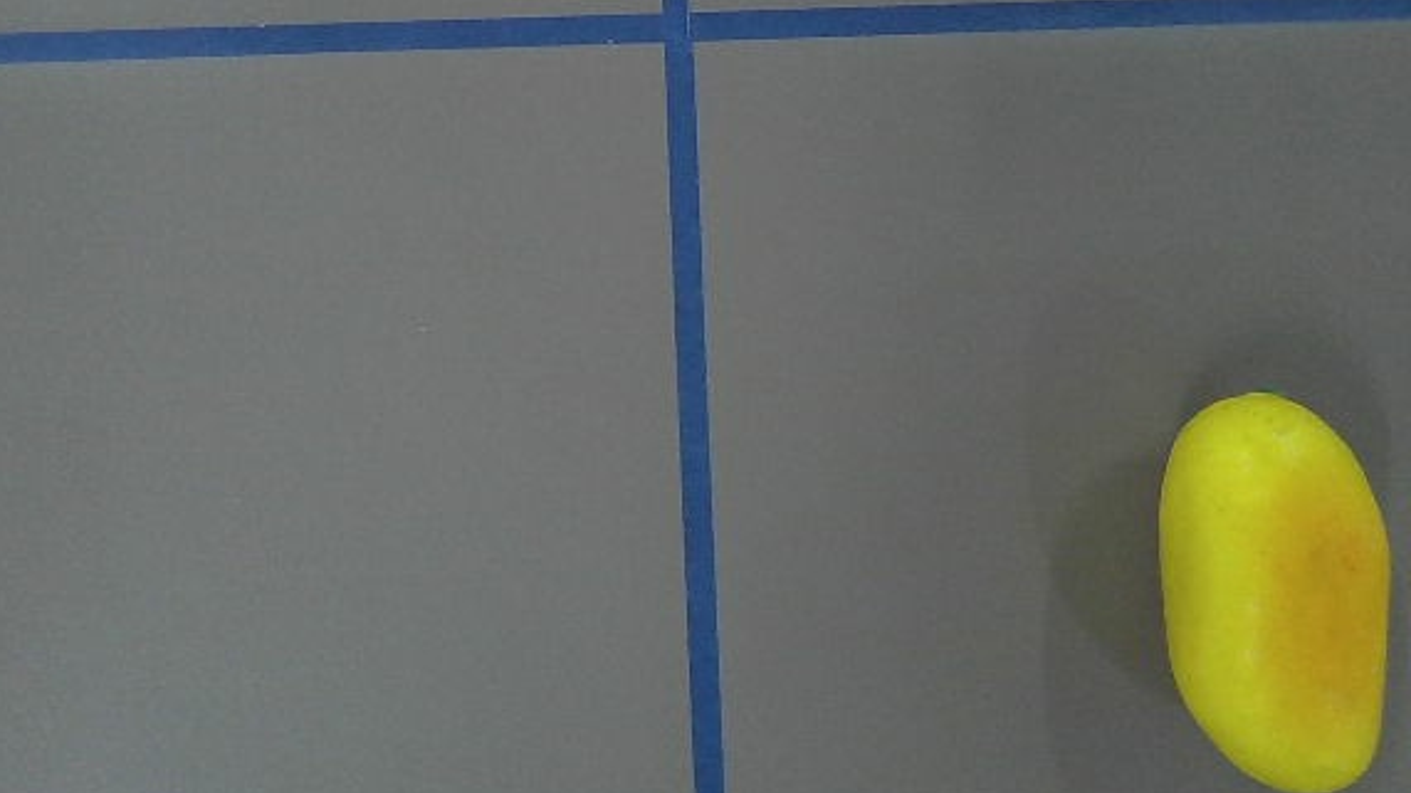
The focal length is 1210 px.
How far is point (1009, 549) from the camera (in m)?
0.39
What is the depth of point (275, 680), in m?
0.38
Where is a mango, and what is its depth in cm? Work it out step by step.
Position in the image: (1276, 591)
Opposite edges: (1275, 394), (1275, 789)
Span in pixels = 789 − 394 = 395 px
Real span ≈ 11.8 cm
Distance = focal length × real span / span in pixels = 1210 × 11.8 / 395 = 36.1 cm
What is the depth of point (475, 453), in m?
0.39
